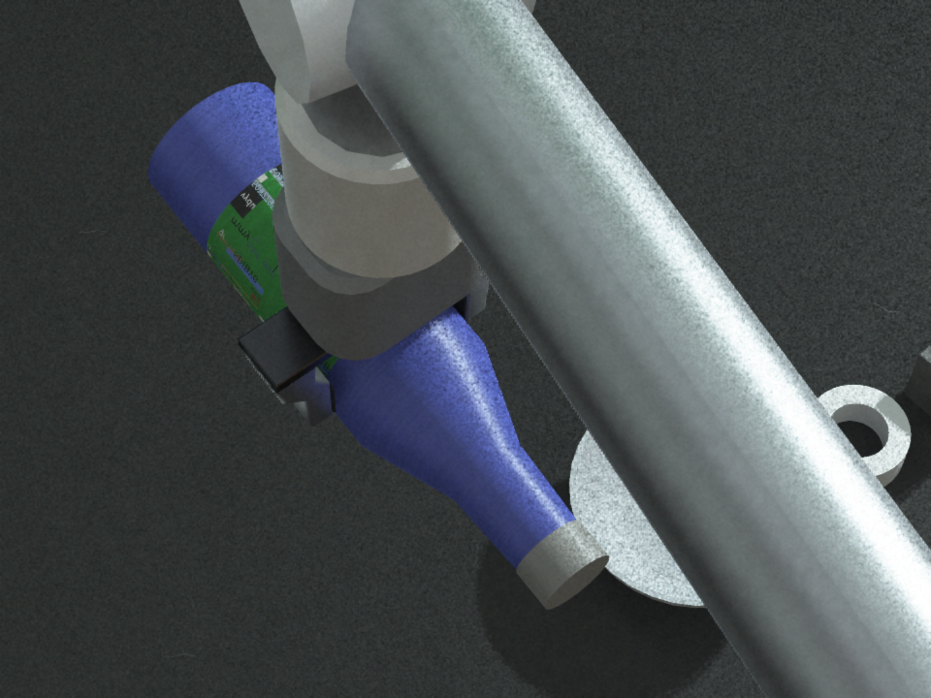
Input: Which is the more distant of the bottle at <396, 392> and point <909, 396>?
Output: point <909, 396>
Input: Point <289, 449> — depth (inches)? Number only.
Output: 46.6
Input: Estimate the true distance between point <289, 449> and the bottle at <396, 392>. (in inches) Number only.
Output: 14.8
